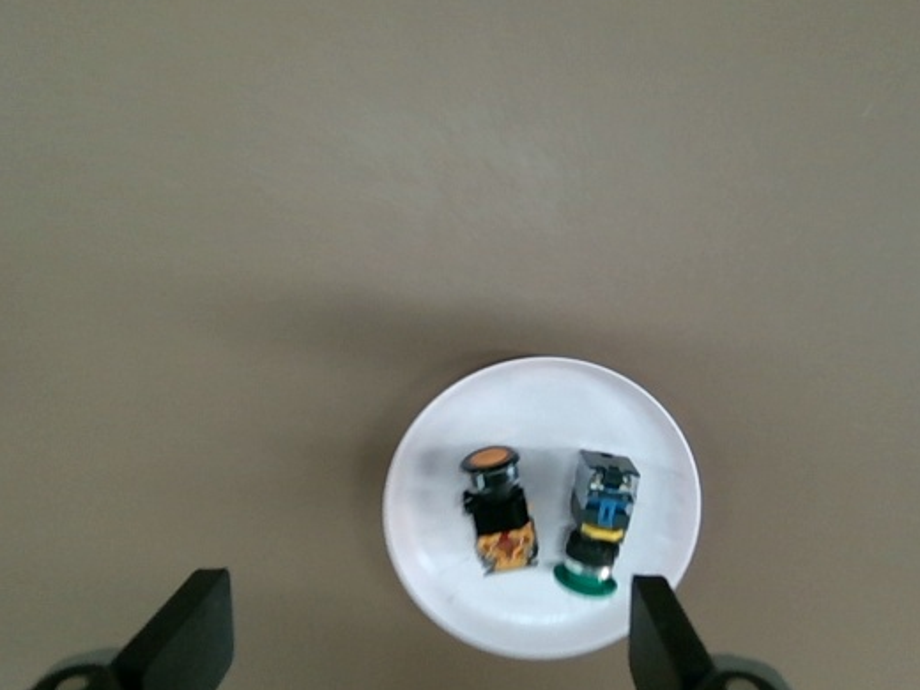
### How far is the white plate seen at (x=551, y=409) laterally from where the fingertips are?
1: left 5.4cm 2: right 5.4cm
2

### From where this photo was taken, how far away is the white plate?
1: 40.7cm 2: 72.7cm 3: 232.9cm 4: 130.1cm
1

